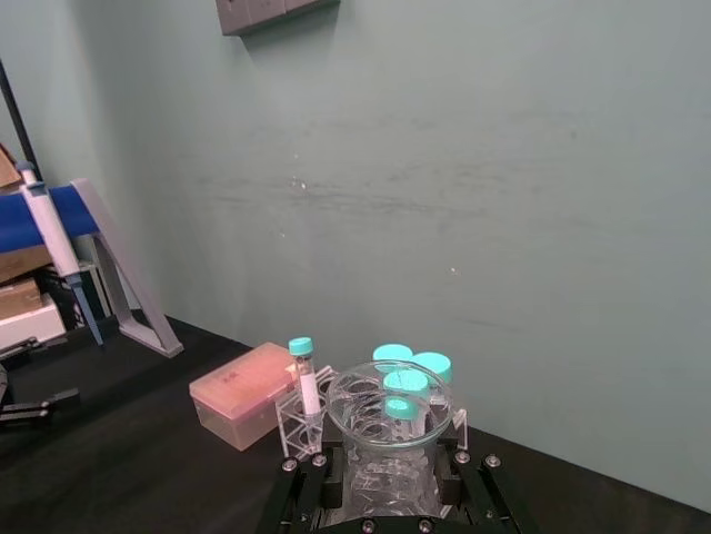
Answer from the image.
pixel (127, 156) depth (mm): 1271
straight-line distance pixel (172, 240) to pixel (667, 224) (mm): 1177
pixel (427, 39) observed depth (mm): 625
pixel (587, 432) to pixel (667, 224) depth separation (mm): 151
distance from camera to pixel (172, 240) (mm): 1272
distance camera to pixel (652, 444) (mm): 619
